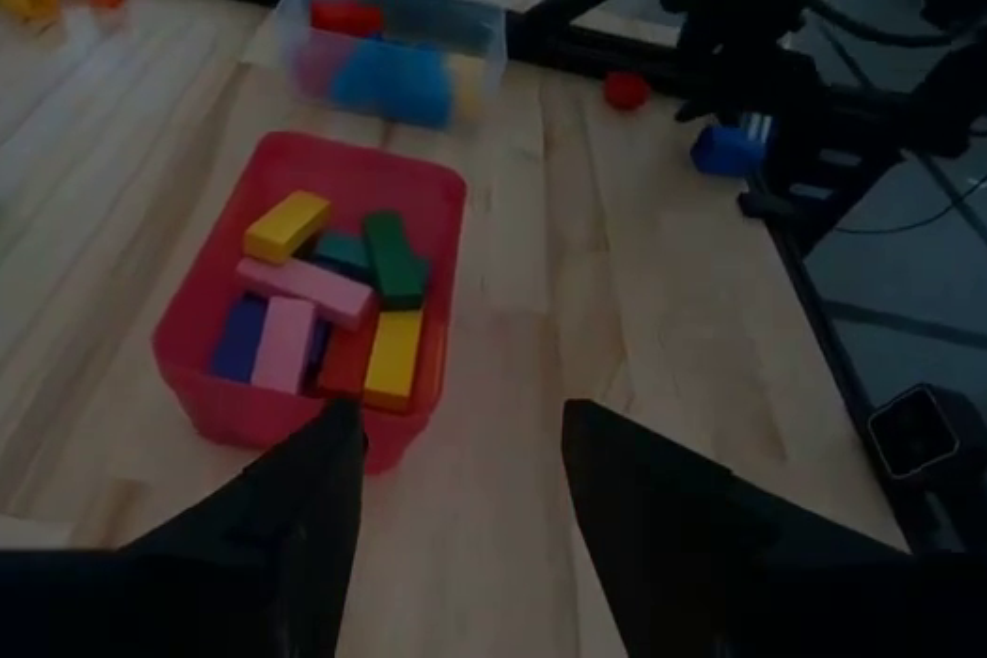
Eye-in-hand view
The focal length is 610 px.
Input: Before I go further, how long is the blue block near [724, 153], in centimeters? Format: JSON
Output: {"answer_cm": 6.4}
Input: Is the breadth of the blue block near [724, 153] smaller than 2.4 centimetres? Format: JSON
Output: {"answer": false}
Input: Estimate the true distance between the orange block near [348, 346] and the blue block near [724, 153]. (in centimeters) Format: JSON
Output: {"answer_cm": 40.7}
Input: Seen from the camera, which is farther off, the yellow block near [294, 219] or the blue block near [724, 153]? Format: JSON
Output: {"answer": "blue block"}
